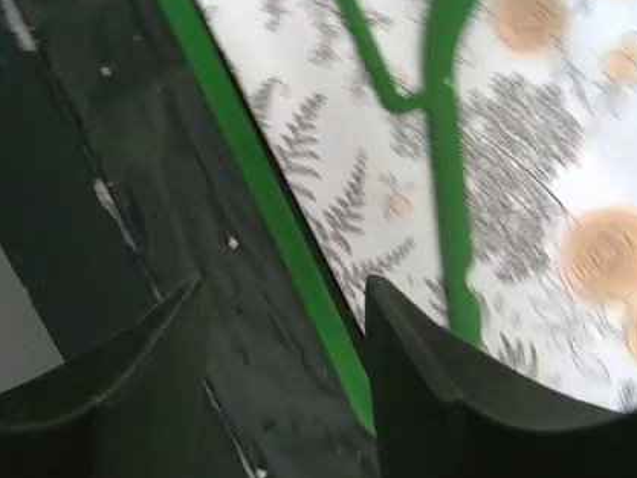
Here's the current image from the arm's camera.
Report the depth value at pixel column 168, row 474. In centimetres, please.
about 10.0 cm
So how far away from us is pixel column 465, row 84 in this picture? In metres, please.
about 0.243 m
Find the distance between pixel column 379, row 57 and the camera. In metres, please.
about 0.241 m
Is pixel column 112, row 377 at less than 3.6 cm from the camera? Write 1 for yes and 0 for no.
0
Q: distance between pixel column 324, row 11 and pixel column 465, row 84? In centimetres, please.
about 6.4 cm
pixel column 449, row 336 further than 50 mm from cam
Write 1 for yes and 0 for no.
1
